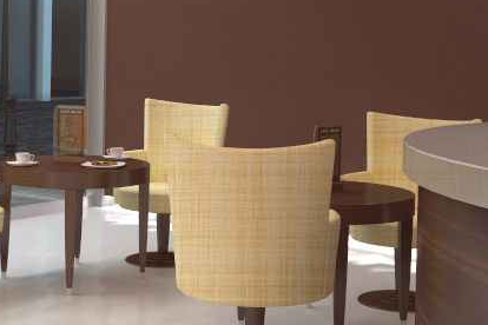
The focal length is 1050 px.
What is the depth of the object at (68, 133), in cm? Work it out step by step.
Edge pixels: (69, 105), (69, 155)
Physical size ≈ 29.5 cm
Apparent size = 155 - 105 = 50 px
Distance = focal length · physical size / apparent size = 1050 · 29.5 / 50 = 619.5 cm
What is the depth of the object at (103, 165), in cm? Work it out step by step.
Edge pixels: (81, 165), (125, 164)
Physical size ≈ 25.0 cm
Apparent size = √((125 - 81)² + (165 - 164)²) = 44 px
Distance = focal length · physical size / apparent size = 1050 · 25.0 / 44 = 596.6 cm
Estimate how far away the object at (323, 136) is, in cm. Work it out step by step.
Edge pixels: (335, 125), (333, 181)
Physical size ≈ 27.6 cm
Apparent size = √((335 - 333)² + (181 - 125)²) = 56 px
Distance = focal length · physical size / apparent size = 1050 · 27.6 / 56 = 517.5 cm
